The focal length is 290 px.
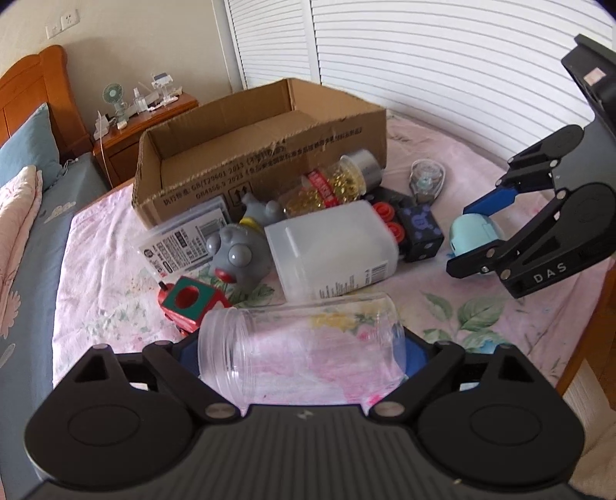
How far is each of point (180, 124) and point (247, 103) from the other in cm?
10.9

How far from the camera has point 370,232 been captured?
19.1cm

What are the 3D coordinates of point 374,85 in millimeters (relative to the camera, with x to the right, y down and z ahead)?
(168, -418, 591)

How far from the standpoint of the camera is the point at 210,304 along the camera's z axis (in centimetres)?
16.4

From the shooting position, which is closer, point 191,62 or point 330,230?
point 330,230

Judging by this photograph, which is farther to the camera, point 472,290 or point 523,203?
point 523,203

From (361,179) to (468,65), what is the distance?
0.39m

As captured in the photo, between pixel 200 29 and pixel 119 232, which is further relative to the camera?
pixel 200 29

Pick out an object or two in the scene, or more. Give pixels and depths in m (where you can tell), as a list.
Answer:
- bedspread (454, 319): 0.178 m
- grey rubber toy (239, 259): 0.203 m
- clear plastic jar (302, 350)
- red toy train car (189, 302): 0.168 m

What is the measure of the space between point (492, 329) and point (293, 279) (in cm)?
14.4

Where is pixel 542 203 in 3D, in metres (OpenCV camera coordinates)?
(0.269, -0.063, 0.238)

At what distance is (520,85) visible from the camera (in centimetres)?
29.7

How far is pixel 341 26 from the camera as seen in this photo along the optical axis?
1.770 ft

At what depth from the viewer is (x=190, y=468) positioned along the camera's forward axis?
0.128 ft

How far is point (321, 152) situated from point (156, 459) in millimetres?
251

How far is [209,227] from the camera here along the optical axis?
0.23 metres

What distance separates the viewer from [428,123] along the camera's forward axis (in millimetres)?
524

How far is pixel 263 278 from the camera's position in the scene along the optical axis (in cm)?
21.7
